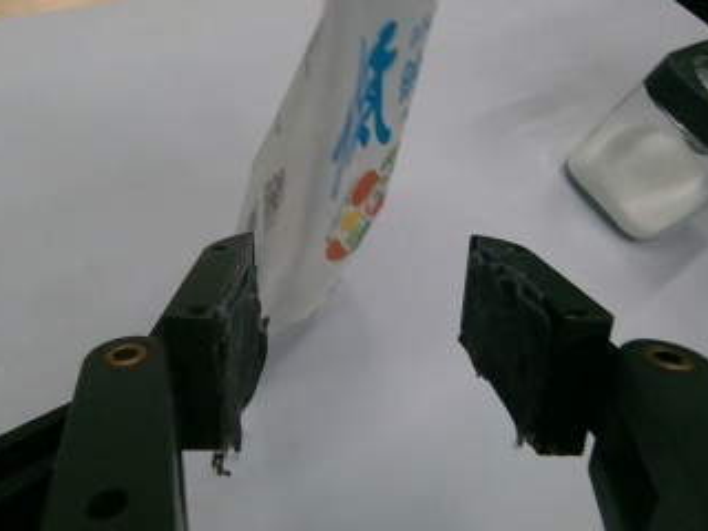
### Can you measure the point at (704, 220) to the point at (299, 344) (inches)?
11.6 inches

### Tell me if the point at (299, 344) is nearer to the camera than 3.4 inches.
no

### Report the depth value at the point at (14, 193). (Unit: inches)
7.5 inches

### Need depth of the point at (525, 149) from the camera. (Unit: inches)
12.5 inches

### Which one is more distant from the lens: the point at (14, 363) or the point at (618, 352)?
the point at (14, 363)

